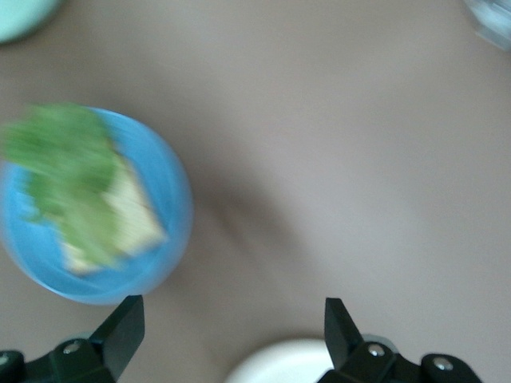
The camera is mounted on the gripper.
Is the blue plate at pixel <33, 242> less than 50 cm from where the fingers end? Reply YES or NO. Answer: YES
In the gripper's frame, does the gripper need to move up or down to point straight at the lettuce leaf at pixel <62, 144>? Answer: up
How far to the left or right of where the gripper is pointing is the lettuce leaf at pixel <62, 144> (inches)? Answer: left 7.0 in
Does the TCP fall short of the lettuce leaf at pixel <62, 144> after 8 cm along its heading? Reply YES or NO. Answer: YES
